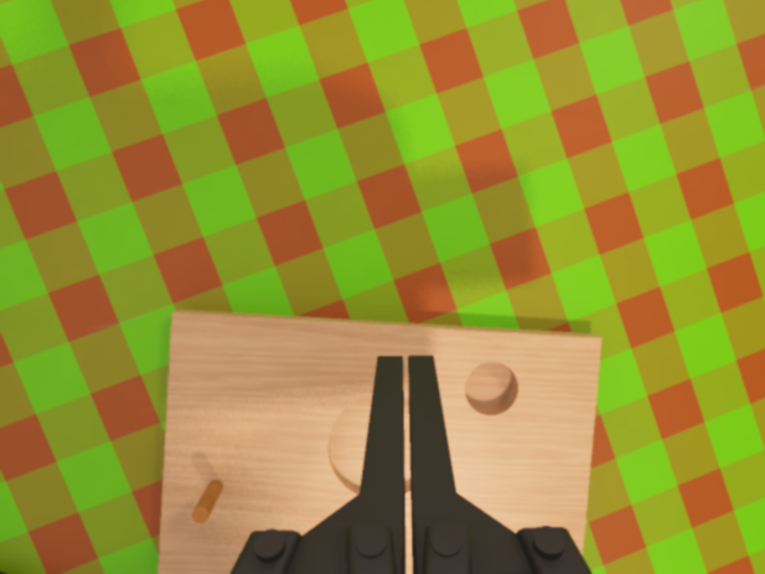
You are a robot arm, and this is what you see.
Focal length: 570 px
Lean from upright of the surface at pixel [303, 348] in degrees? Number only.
90
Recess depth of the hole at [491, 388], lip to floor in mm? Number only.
6
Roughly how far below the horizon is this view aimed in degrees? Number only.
85
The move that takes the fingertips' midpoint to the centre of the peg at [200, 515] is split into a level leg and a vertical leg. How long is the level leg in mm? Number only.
66
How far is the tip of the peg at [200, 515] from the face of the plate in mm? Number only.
18
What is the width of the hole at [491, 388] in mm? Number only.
17
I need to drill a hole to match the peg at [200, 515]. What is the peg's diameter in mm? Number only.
4
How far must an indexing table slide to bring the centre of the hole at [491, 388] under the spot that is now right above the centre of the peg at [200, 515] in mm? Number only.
87
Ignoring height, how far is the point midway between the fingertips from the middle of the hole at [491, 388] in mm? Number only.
34
